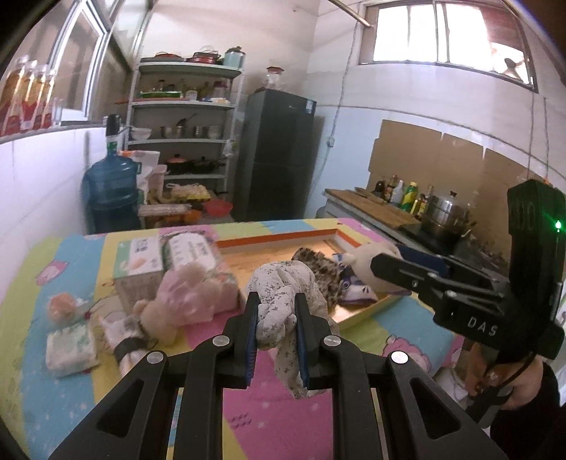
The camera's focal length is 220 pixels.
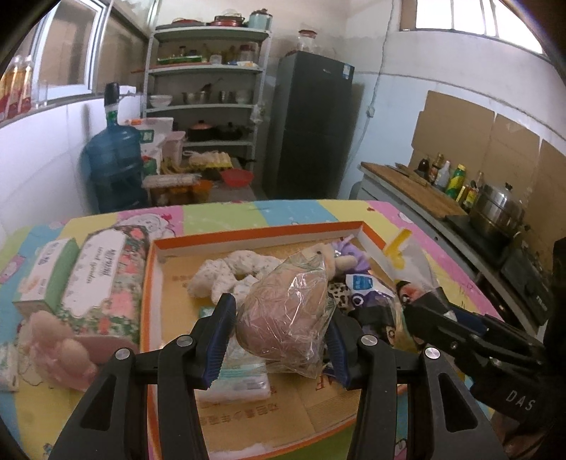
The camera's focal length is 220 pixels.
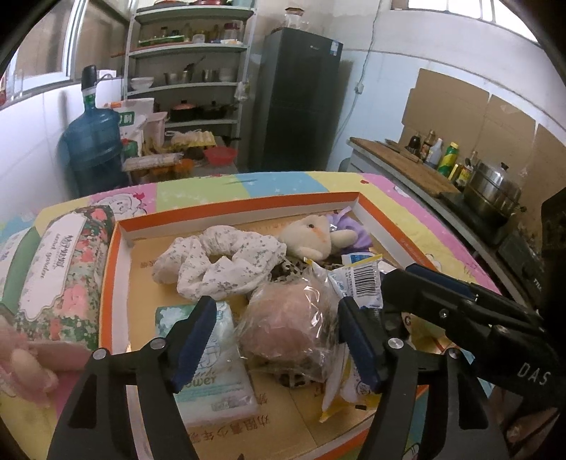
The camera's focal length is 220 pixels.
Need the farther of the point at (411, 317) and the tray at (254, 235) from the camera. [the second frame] The tray at (254, 235)
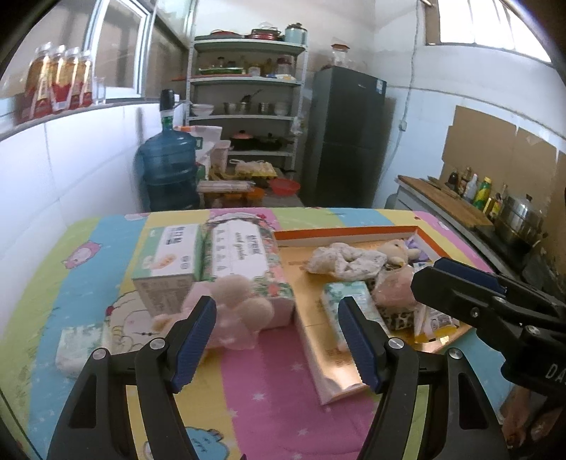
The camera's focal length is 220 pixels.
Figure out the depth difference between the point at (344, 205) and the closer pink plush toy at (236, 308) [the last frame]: 200.3 cm
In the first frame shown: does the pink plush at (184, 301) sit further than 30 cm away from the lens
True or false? False
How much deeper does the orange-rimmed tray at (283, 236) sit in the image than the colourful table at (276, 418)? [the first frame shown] 28.3 cm
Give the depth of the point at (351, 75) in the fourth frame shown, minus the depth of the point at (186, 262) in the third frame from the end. 111.8 cm
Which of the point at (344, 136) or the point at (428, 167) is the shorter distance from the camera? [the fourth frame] The point at (428, 167)
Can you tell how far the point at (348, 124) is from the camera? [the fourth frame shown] 165.2 cm
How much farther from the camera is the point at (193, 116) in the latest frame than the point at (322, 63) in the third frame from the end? 26.4 cm
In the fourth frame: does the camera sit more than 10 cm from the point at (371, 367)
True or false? False
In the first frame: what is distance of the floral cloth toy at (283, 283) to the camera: 12.5 cm
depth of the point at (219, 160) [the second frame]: 132.2 cm
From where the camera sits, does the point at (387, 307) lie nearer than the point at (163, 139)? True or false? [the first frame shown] True
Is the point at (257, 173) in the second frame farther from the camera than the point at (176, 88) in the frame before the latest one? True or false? True
